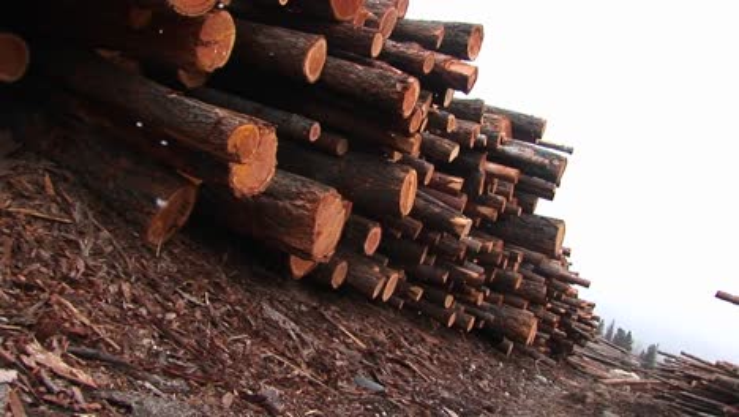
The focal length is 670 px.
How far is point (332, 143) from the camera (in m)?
6.318
